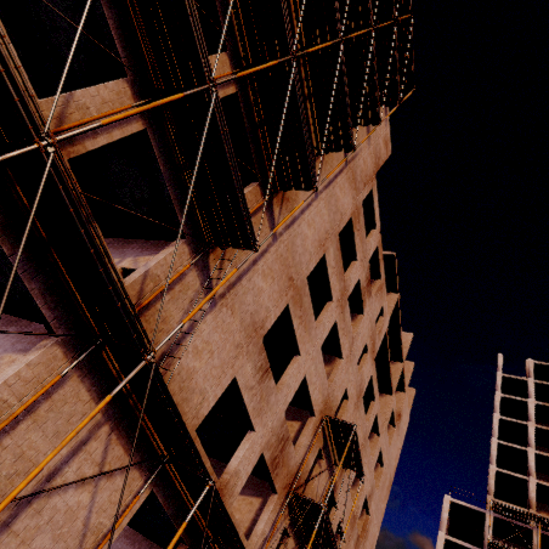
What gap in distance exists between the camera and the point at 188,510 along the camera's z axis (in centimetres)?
1101

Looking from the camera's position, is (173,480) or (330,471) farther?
(330,471)

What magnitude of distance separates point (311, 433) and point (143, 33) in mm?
17285

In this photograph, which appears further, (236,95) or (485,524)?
(485,524)

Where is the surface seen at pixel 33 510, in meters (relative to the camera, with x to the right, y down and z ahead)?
(-4.57, 4.46, 7.35)

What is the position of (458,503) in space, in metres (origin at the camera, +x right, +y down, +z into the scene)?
(19.84, 24.68, 43.77)

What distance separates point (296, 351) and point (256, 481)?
6048 mm

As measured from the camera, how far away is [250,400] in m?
13.8

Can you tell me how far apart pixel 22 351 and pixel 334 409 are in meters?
16.9

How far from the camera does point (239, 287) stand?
41.4 feet

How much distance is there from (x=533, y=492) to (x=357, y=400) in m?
36.8

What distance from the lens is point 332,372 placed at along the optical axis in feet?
70.1

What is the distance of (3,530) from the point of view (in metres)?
6.90

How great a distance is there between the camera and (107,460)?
872 centimetres

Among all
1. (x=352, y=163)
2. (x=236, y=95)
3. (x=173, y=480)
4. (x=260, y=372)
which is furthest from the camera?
(x=352, y=163)

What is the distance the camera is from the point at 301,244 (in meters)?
16.3

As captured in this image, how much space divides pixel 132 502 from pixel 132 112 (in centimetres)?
860

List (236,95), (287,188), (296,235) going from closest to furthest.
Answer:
1. (236,95)
2. (287,188)
3. (296,235)

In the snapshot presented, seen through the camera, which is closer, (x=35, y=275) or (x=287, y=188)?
(x=35, y=275)

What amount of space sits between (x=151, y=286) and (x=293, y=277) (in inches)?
295

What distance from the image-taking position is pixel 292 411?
20.2 m

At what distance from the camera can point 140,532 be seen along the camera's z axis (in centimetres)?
1636

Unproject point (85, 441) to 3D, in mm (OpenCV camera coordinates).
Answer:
(-3990, 3510, 8179)
